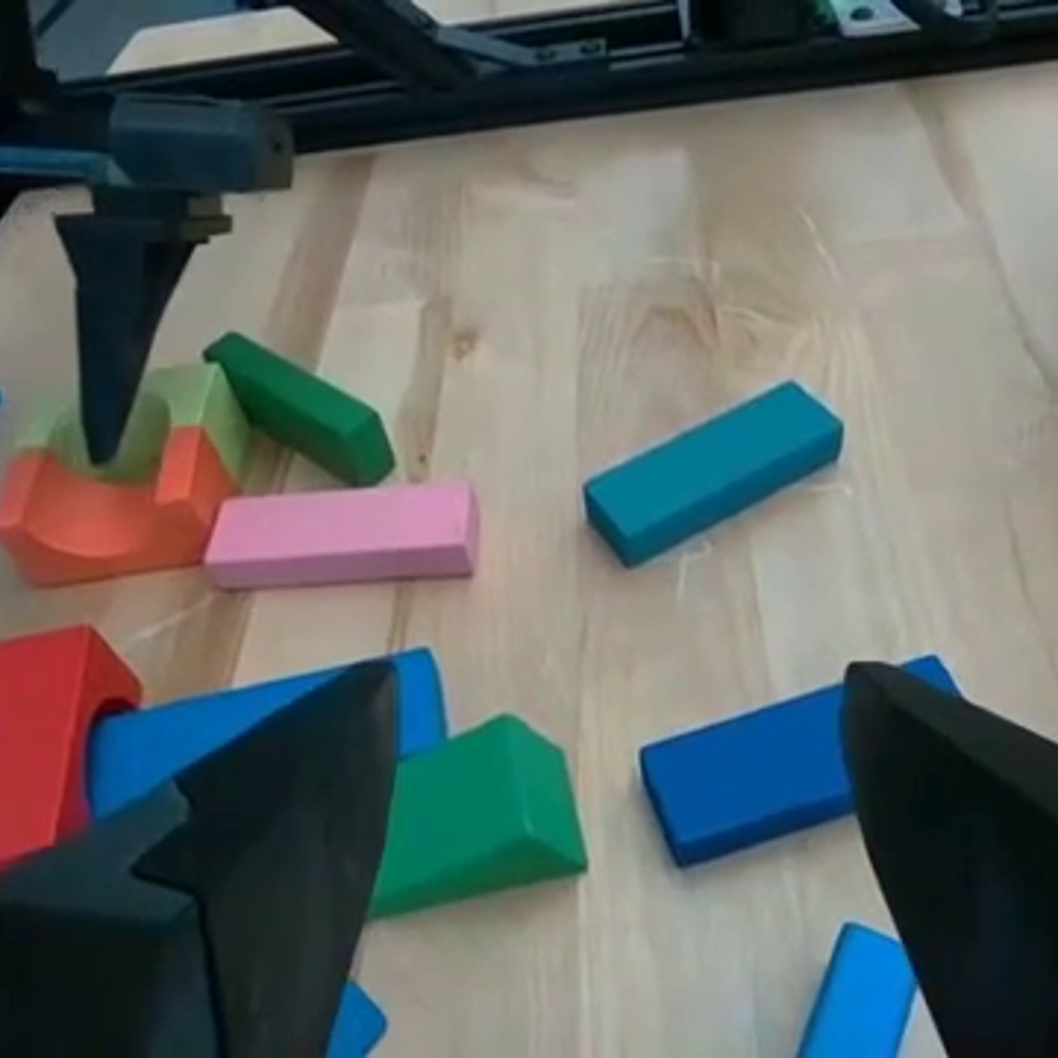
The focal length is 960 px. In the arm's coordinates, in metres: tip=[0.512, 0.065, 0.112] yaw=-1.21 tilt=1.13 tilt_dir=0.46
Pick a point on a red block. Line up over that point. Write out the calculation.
Red block: pixel (51, 680)
Going straight down, the gripper lands at: (697, 1004)
Gap right in the picture ≈ -0.144 m
Gap up in the picture ≈ 0.068 m
Picture right, in the arm's axes = (cos(yaw), sin(yaw)) = (cos(-1.21), sin(-1.21)) = (0.353, -0.936)
Picture up, in the arm's axes = (-sin(yaw), cos(yaw)) = (0.936, 0.353)
Move = gap right × picture right + gap up × picture up = -0.144 × (0.353, -0.936) + 0.068 × (0.936, 0.353) = (0.013, 0.159) m
Goal = tip + move = (0.512, 0.065) + (0.013, 0.159) = (0.525, 0.224) m
Length of the move = √(0.013² + 0.159²) = 0.160 m
Lined up before the move (within 0.02 m)? 0.160 ≥ 0.02, so no
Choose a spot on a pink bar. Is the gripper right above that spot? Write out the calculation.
Pink bar: pixel (345, 533)
Going straight down, the gripper lands at: (697, 1004)
Gap right in the picture ≈ -0.083 m
Gap up in the picture ≈ 0.120 m
Picture right, in the arm's axes = (cos(yaw), sin(yaw)) = (cos(-1.21), sin(-1.21)) = (0.353, -0.936)
Picture up, in the arm's axes = (-sin(yaw), cos(yaw)) = (0.936, 0.353)
Move = gap right × picture right + gap up × picture up = -0.083 × (0.353, -0.936) + 0.120 × (0.936, 0.353) = (0.083, 0.120) m
Goal = tip + move = (0.512, 0.065) + (0.083, 0.120) = (0.595, 0.185) m
Length of the move = √(0.083² + 0.120²) = 0.146 m
Lined up (within 0.02 m)? 0.146 ≥ 0.02, so no
